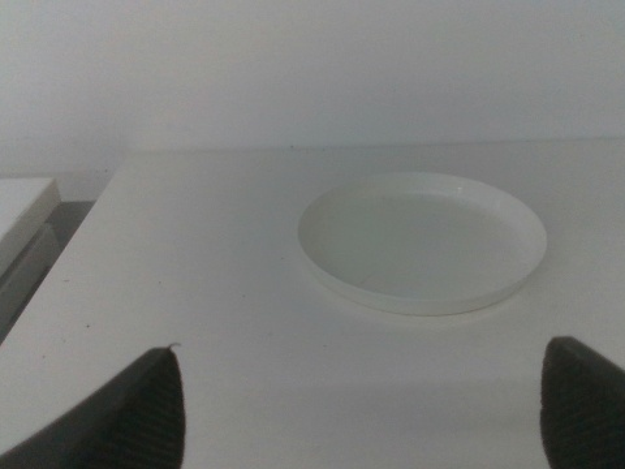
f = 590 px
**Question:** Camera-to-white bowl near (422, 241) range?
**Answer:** Roughly 45.4 cm from the viewpoint.

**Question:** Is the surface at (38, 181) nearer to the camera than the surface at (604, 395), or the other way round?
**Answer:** The surface at (604, 395), by the look of it.

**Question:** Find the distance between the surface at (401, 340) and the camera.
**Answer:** The camera is 36.3 cm from the surface at (401, 340).

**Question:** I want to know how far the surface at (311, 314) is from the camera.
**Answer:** The surface at (311, 314) sits about 38.9 cm away.

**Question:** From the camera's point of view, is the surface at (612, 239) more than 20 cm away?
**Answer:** yes

